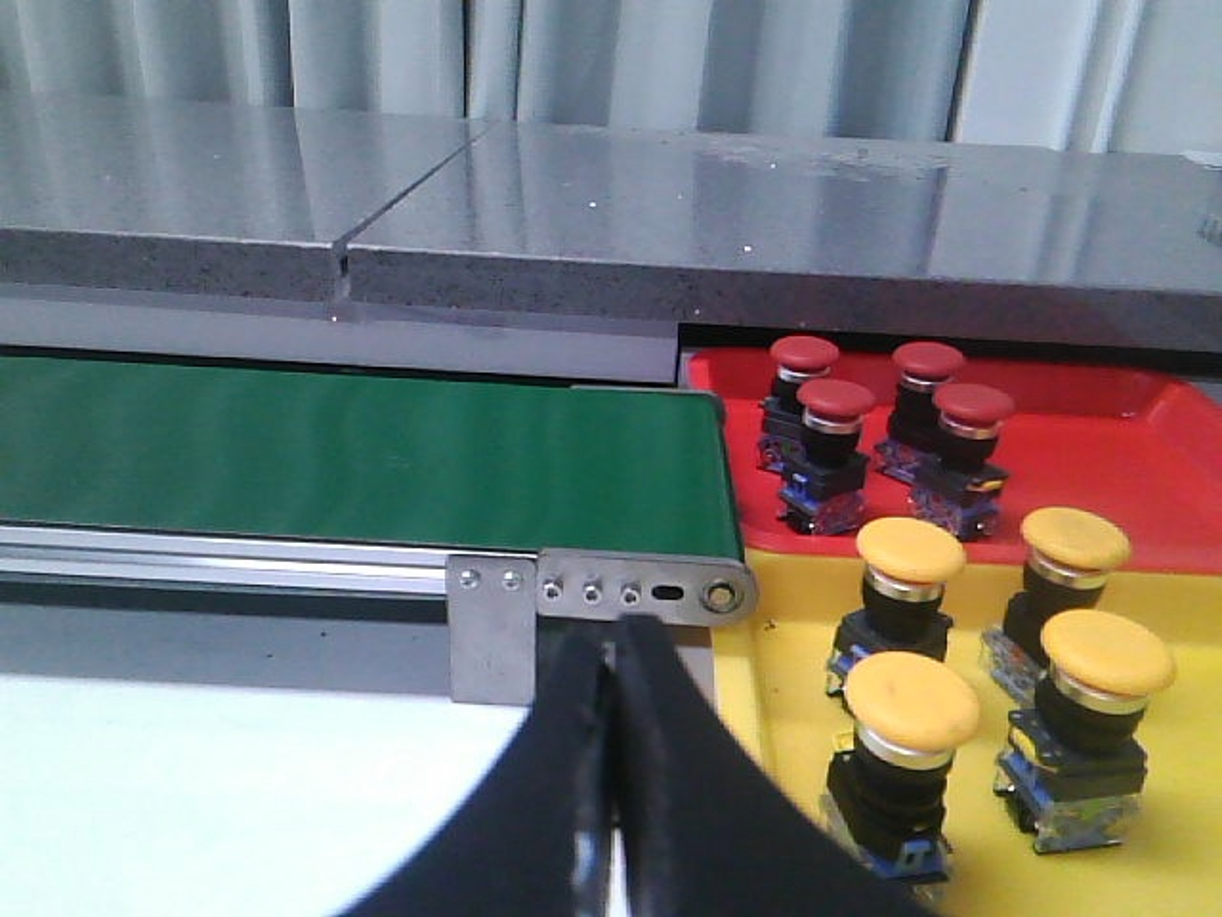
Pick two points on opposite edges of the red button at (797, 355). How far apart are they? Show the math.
True size: about 3.5 cm
Endpoints: (772, 355), (837, 355)
Size in pixels = 837 - 772 = 65 px
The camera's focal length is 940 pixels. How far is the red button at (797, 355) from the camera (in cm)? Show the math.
Depth = focal length * true size / size in pixels = 940 * 3.5 / 65 = 50.6 cm
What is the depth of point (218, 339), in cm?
65.4
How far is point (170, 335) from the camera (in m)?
0.65
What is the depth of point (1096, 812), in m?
0.31
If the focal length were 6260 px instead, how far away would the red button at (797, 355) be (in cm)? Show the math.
Depth = focal length * true size / size in pixels = 6260 * 3.5 / 65 = 337.1 cm
